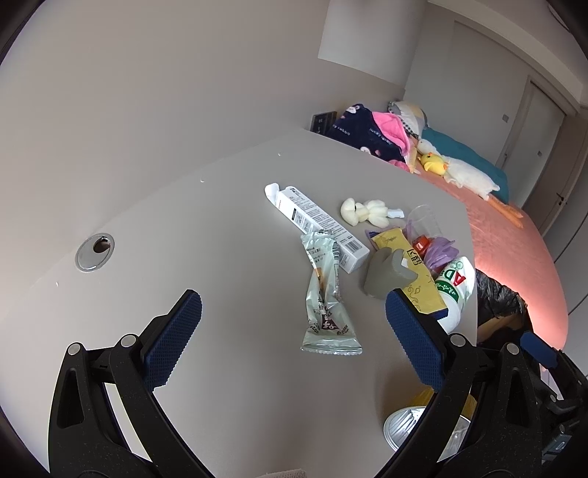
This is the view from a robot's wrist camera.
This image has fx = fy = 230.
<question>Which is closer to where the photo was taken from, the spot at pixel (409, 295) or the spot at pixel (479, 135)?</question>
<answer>The spot at pixel (409, 295).</answer>
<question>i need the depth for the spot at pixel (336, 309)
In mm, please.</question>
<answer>~205 mm.</answer>
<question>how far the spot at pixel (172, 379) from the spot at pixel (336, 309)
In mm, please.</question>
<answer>~162 mm.</answer>
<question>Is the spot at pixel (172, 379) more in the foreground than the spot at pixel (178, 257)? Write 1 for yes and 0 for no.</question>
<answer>1</answer>
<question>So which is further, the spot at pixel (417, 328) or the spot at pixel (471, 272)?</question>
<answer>The spot at pixel (471, 272).</answer>
